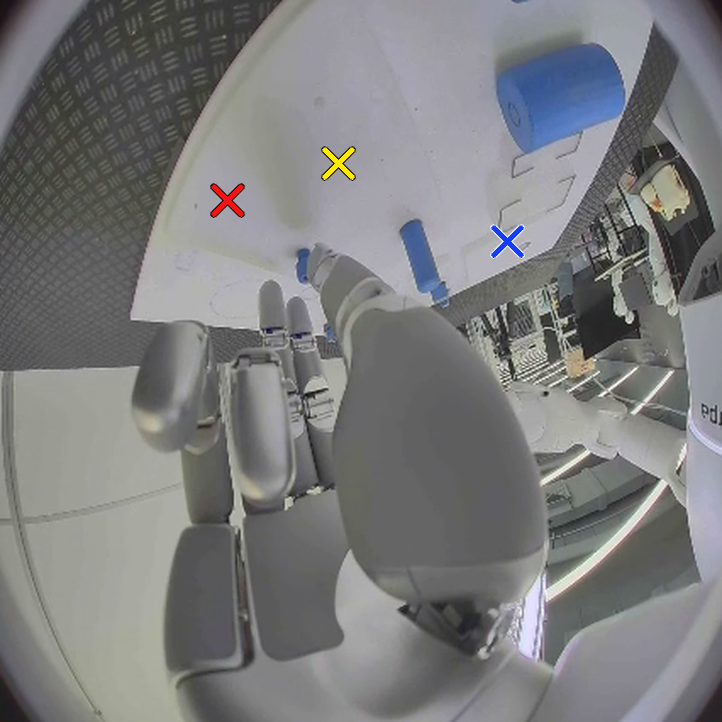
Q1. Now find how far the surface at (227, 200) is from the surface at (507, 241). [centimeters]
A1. Close to 26.6 cm.

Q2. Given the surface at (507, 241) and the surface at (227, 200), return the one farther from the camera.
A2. I'd go with the surface at (507, 241).

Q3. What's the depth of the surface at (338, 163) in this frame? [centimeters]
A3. I'd say 9.2 cm.

